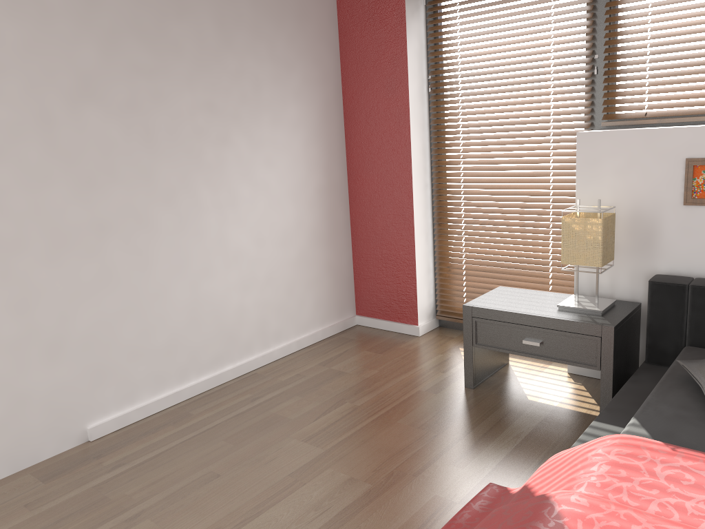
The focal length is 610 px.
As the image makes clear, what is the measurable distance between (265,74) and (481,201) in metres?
1.44

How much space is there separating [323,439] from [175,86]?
1.77 meters

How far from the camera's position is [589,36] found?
301 cm

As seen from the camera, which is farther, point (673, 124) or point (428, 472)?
point (673, 124)

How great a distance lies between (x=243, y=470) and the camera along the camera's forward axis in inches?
94.1

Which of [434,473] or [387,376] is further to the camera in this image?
[387,376]

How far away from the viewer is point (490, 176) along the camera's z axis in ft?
11.4

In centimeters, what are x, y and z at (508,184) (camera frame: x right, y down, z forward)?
(88, -45, 345)

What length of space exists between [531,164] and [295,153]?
4.38ft

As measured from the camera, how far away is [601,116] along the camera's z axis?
10.1 ft

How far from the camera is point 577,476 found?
165 centimetres

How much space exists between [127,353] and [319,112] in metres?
1.79

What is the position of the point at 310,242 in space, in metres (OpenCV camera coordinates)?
(-0.25, -0.13, 3.71)

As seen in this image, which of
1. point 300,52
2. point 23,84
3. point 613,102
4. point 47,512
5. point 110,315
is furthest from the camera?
point 300,52

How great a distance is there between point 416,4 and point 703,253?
2036 mm

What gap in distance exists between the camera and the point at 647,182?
8.91 ft

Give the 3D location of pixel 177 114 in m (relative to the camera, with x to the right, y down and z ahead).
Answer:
(-0.84, -0.71, 2.91)

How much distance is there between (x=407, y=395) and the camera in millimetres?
2966

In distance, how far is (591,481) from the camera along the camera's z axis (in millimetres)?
1603

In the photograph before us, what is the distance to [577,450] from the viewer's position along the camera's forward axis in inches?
73.0

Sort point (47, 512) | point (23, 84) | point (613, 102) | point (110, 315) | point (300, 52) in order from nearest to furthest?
point (47, 512), point (23, 84), point (110, 315), point (613, 102), point (300, 52)

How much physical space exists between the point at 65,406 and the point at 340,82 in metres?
2.40

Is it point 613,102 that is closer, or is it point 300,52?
point 613,102
